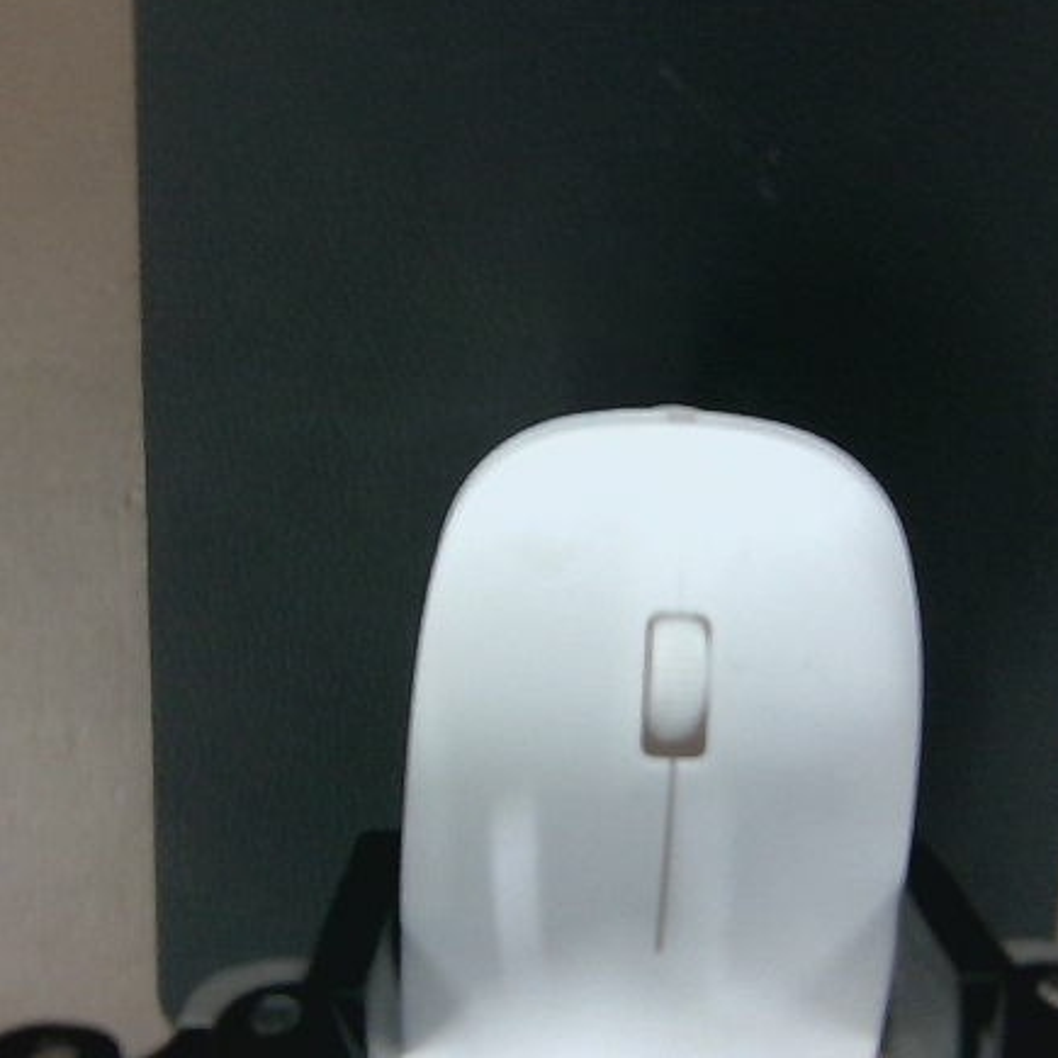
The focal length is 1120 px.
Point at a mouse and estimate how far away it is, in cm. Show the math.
Position in the image: (665, 730)
Edges: (408, 726), (919, 745)
Size in the image = √((919 - 408)² + (745 - 726)²) = 511 px
Real size ≈ 5.8 cm
Depth = focal length × real size / size in the image = 1120 × 5.8 / 511 = 12.7 cm
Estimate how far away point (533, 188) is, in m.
0.18
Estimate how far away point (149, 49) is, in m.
0.18
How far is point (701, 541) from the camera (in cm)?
12.5
